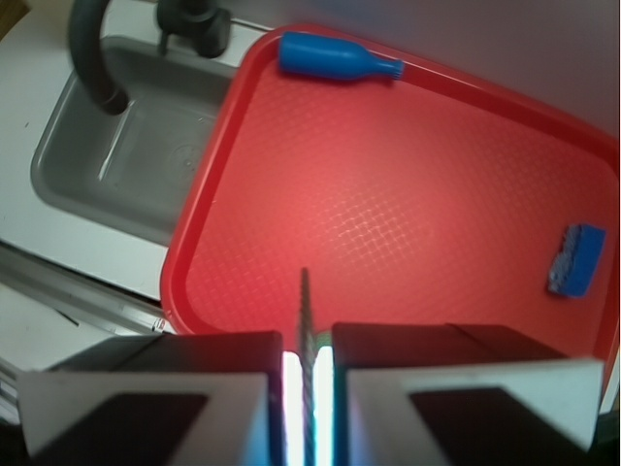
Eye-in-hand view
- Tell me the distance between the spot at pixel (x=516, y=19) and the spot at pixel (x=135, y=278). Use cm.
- 38.8 cm
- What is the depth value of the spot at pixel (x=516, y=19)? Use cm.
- 23.2 cm
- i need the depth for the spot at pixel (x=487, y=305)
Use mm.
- 283 mm
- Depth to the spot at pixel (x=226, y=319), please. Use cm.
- 27.8 cm
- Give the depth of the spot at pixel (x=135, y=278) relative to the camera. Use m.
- 0.284 m
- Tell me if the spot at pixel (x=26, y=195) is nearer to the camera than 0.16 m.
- no
